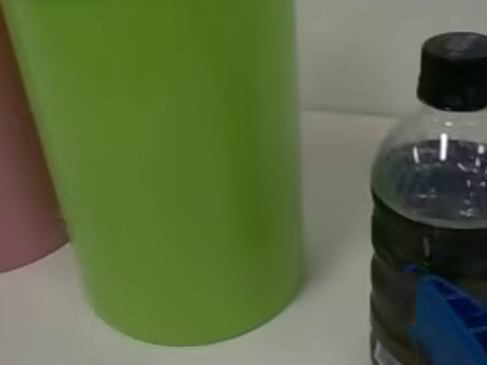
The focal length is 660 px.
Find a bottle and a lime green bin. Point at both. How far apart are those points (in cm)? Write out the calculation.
Bottle: at (455, 187), depth ≈ 26.4 cm
Lime green bin: at (162, 89), depth ≈ 29.9 cm
Difference in the image plane ≈ 12.5 cm
Depth difference = 29.9 - 26.4 = 3.5 cm
Total distance = √(difference in the image plane² + depth difference²) = √(12.5² + 3.5²) = 13.0 cm
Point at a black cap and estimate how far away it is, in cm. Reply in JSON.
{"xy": [450, 71], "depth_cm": 25.4}
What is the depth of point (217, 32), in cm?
29.2
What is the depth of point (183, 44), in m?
0.289
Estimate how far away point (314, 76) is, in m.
0.596
